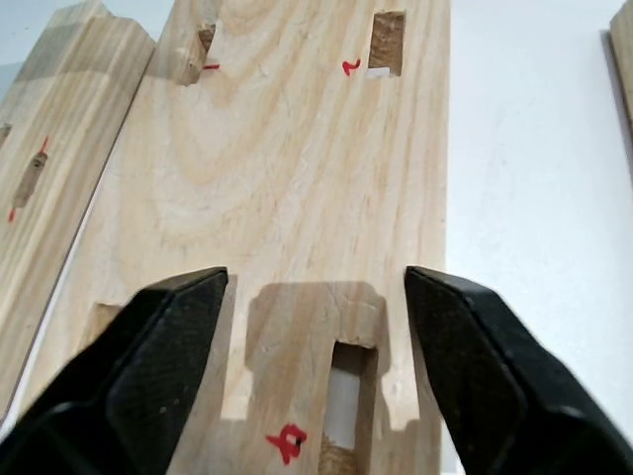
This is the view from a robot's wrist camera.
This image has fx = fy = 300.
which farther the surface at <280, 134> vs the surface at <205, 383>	the surface at <280, 134>
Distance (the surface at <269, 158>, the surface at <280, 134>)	13 mm
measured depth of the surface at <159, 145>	133 mm
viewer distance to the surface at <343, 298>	103 mm
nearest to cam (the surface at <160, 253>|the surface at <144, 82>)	the surface at <160, 253>
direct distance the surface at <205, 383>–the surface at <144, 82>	149 mm
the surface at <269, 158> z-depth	124 mm
